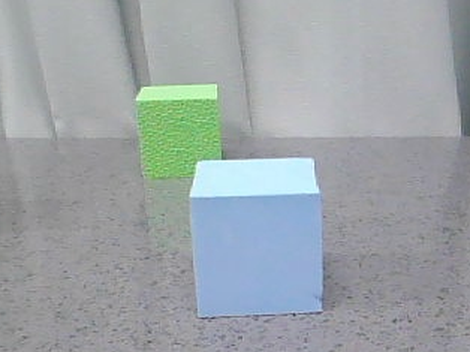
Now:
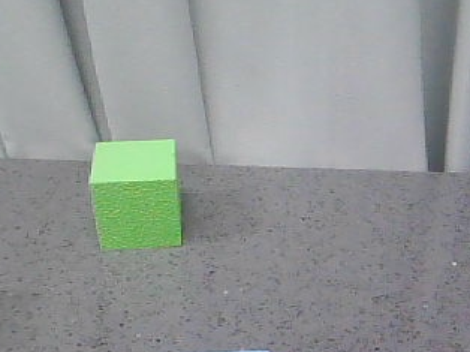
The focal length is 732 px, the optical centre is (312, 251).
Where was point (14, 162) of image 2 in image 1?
[63, 140]
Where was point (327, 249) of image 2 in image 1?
[366, 175]
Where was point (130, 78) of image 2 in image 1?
[176, 45]
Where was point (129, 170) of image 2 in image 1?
[173, 94]
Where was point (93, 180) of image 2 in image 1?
[139, 99]
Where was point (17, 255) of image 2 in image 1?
[62, 182]
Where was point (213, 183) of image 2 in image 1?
[252, 146]
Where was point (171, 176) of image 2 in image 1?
[213, 96]
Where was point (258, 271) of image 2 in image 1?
hidden
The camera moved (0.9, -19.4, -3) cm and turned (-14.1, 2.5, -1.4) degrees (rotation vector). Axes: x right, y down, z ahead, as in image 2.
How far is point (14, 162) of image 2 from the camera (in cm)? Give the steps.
Same point in image 1: (63, 140)
Lens distortion: small
Corrected for the turn = (63, 140) rotated by (14.1, -2.5, 1.4) degrees = (12, -67)
Disparity in y = -67 - 162 = -229 px
Pixels from centre = -67 - 251 = -318 px
Depth = (focal length * move down - pixels from centre * move ahead) / disparity = (732 * (-19.4) - (-318) * (-3)) / (-229) = (-14200.8 - 954) / (-229) = -15154.8 / (-229) = 66.2 cm
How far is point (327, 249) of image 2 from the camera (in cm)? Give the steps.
Same point in image 1: (366, 175)
Lens distortion: small
Corrected for the turn = (366, 175) rotated by (14.1, -2.5, 1.4) degrees = (340, -14)
Disparity in y = -14 - 249 = -263 px
Pixels from centre = -14 - 251 = -265 px
Depth = (focal length * move down - pixels from centre * move ahead) / disparity = (732 * (-19.4) - (-265) * (-3)) / (-263) = (-14200.8 - 795) / (-263) = -14995.8 / (-263) = 57.0 cm
